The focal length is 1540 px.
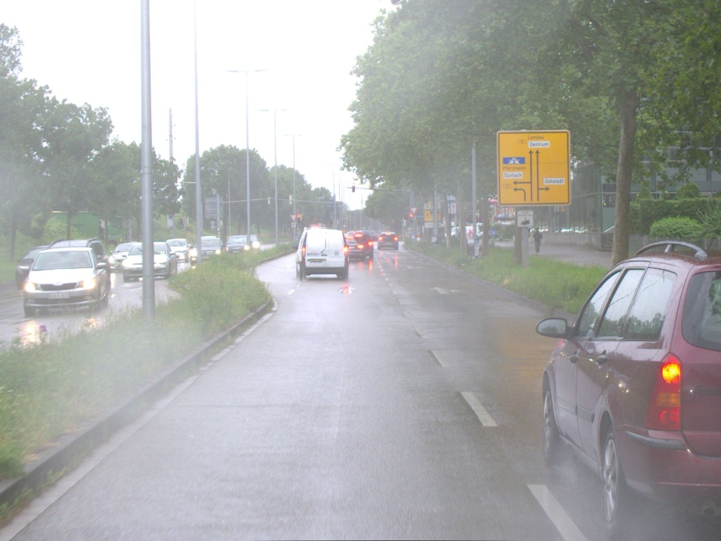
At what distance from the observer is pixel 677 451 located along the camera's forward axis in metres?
6.42

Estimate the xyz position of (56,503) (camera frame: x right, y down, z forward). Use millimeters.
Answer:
(-1726, 1313, 8774)

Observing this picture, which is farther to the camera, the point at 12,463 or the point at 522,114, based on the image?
the point at 522,114

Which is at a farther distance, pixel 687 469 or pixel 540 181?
pixel 540 181

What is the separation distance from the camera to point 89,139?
75261 millimetres

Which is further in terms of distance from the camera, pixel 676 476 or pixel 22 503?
pixel 22 503

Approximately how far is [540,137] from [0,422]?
153 ft

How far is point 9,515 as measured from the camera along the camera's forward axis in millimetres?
8222

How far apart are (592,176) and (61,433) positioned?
45.7 meters

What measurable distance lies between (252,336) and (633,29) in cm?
1155

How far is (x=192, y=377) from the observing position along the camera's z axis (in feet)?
54.1

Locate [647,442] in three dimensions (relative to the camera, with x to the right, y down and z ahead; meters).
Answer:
(1.27, 0.76, 6.85)

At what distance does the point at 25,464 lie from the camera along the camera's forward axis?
8.94 meters

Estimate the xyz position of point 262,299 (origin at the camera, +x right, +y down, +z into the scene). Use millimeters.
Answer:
(-1913, 560, 30053)

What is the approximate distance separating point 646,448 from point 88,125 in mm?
70985

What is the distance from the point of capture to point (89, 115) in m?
77.6

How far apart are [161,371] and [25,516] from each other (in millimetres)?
7098

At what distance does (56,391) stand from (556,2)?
24279 millimetres

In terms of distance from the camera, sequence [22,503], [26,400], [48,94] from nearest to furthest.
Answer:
1. [22,503]
2. [26,400]
3. [48,94]

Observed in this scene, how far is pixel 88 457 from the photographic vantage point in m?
10.4

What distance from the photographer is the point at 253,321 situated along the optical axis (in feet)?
81.7

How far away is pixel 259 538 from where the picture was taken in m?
7.96

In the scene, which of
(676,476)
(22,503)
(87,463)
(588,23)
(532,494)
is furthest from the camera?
(588,23)
